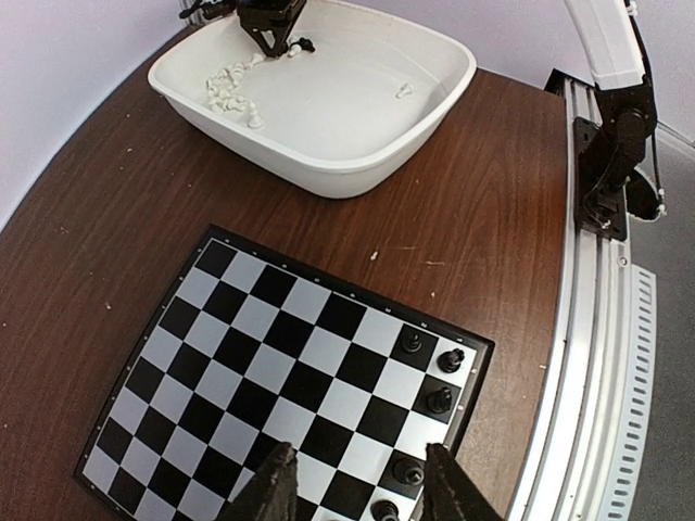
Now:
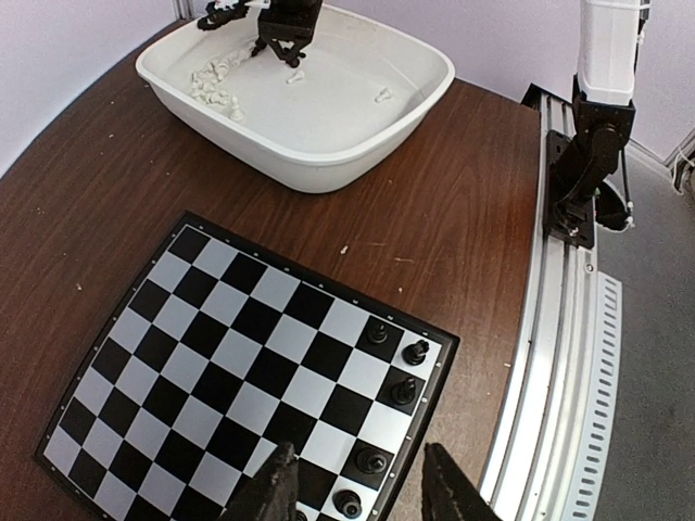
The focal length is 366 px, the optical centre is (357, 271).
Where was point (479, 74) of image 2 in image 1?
[499, 61]
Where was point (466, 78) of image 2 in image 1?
[487, 67]
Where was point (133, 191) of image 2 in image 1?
[155, 206]
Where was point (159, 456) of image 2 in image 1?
[197, 472]
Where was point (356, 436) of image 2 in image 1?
[393, 447]
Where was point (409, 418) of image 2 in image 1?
[446, 426]
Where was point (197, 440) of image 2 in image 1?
[234, 456]
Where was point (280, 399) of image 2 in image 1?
[316, 413]
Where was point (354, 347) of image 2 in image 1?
[388, 357]
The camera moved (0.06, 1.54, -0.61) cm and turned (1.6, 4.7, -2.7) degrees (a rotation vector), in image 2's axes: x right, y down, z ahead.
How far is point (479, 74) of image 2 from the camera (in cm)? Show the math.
Same point in image 1: (499, 61)
Lens distortion: too large to triangulate
Depth by eye ~ 54.2 cm
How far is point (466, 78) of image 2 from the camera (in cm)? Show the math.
Same point in image 1: (487, 67)
Lens distortion: too large to triangulate
Depth by eye ~ 55.9 cm
